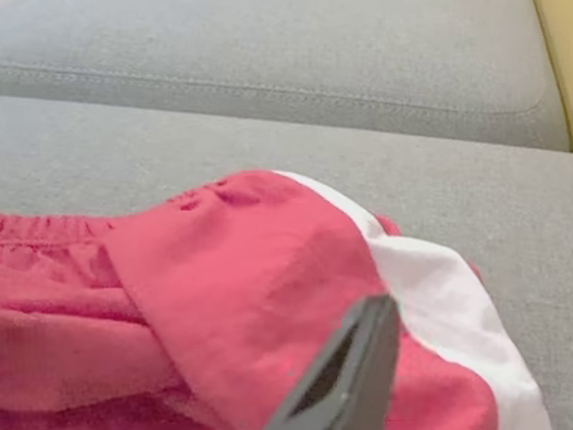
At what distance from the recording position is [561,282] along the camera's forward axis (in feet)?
1.043

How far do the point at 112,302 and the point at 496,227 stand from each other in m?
0.187

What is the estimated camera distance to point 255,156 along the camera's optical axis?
445 mm

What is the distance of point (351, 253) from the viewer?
0.259 m

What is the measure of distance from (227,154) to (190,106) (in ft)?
0.819

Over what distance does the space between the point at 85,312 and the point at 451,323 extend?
0.115m

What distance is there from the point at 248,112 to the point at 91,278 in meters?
0.406

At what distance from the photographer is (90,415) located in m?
0.250

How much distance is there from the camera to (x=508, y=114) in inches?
25.35

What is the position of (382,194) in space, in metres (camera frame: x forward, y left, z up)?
(0.393, -0.049, 0.011)

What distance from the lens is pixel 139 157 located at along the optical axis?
1.431 ft

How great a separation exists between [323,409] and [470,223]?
11.51 inches

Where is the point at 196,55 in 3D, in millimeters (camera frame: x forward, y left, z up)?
(692, 70, 135)

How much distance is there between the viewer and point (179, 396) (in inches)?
9.75

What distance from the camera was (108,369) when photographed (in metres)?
0.240

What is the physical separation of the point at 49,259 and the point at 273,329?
0.097 m

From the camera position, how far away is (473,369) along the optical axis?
226 mm

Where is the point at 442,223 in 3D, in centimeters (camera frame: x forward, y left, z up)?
(36.6, -7.5, -0.4)
